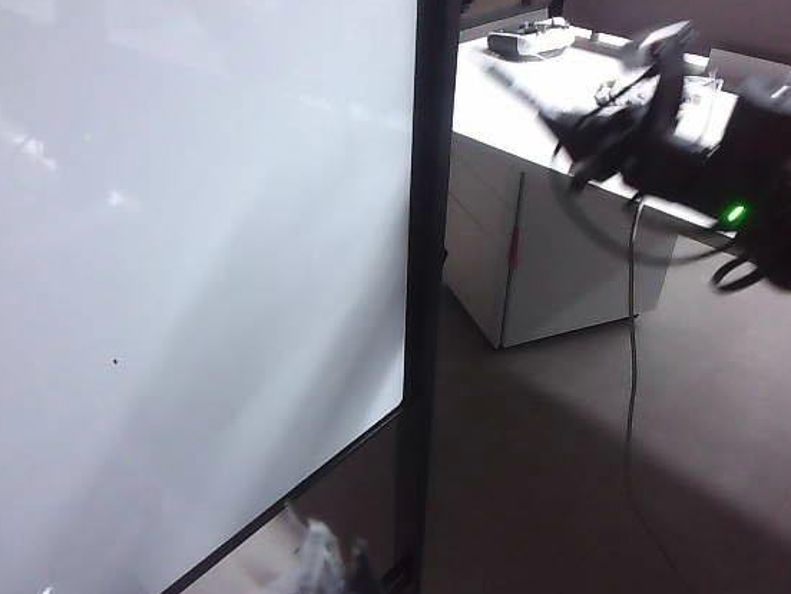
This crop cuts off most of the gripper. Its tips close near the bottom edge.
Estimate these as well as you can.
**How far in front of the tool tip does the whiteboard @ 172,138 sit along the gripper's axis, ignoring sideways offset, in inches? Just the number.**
12.4

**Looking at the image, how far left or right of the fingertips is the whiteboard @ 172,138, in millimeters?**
left: 128

